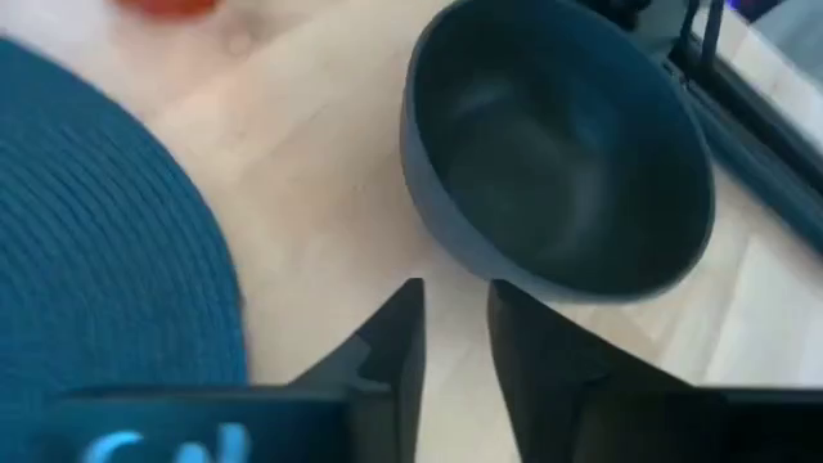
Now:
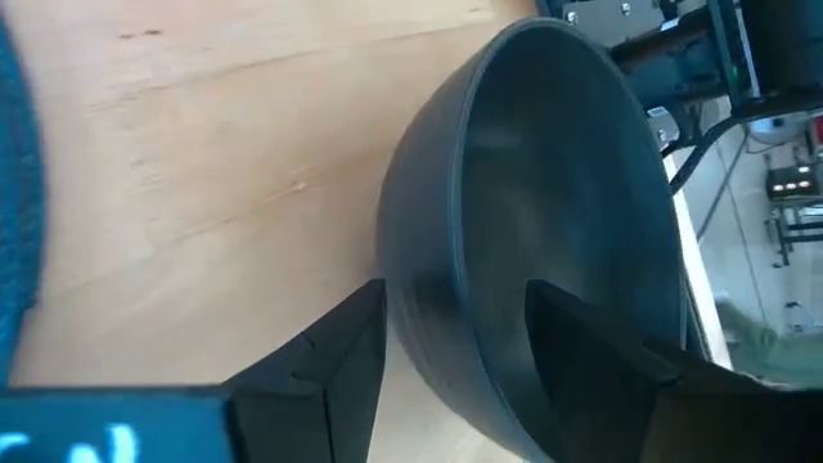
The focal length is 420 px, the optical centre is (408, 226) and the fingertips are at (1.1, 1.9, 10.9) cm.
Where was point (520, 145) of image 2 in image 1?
[509, 91]
